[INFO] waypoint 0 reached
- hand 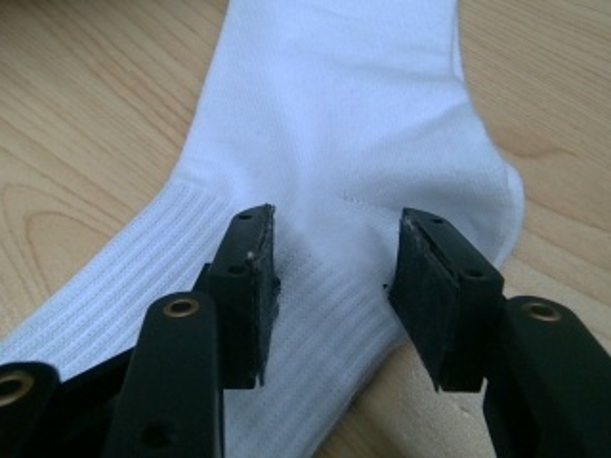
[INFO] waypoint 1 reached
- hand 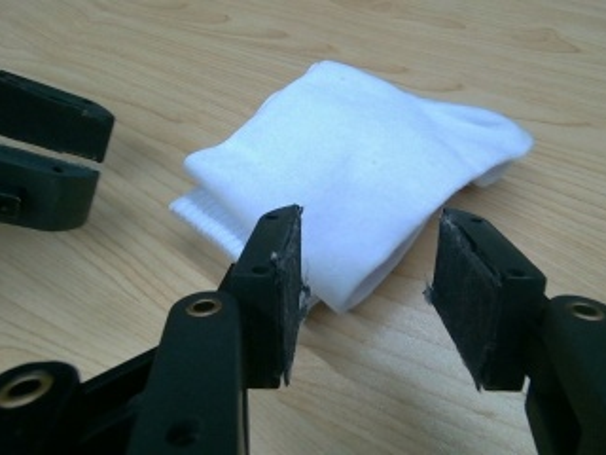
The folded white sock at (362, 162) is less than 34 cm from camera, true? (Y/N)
Y
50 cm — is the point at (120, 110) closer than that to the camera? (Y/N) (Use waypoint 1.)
Y
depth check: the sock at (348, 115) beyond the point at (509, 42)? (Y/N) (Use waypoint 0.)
N
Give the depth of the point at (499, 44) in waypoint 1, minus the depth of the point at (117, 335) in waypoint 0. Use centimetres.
14.1 cm
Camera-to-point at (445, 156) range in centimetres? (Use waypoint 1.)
13.7 cm
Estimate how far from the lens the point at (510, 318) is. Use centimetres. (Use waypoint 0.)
6.4 cm
